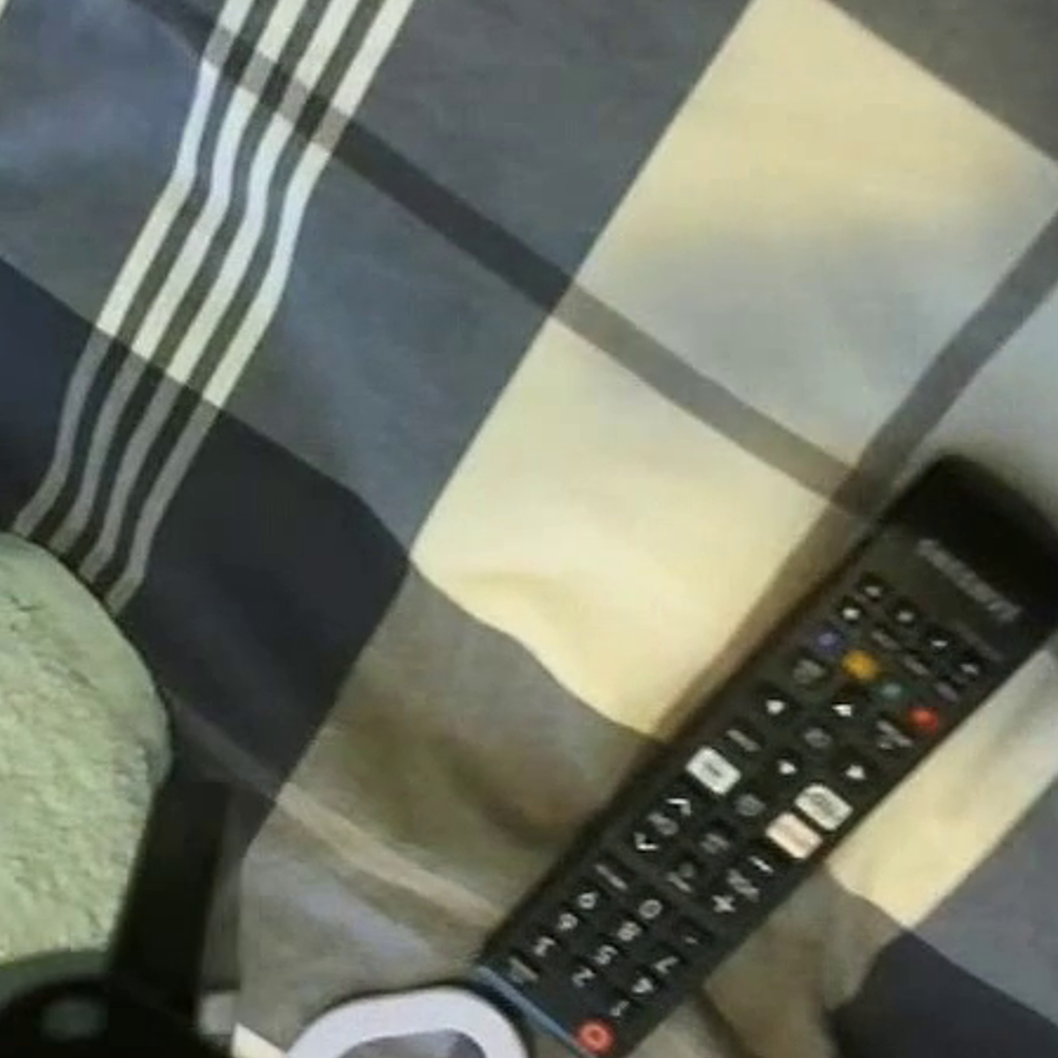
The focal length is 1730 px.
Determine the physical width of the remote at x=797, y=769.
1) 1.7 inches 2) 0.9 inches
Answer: 1)
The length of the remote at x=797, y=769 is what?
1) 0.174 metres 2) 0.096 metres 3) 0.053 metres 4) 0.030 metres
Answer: 1)
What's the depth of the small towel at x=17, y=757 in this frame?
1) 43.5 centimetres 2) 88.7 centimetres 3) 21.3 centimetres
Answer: 1)
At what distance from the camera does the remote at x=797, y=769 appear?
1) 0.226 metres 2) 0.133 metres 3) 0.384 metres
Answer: 3)
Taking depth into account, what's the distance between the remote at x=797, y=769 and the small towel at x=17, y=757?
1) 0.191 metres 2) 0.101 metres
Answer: 1)
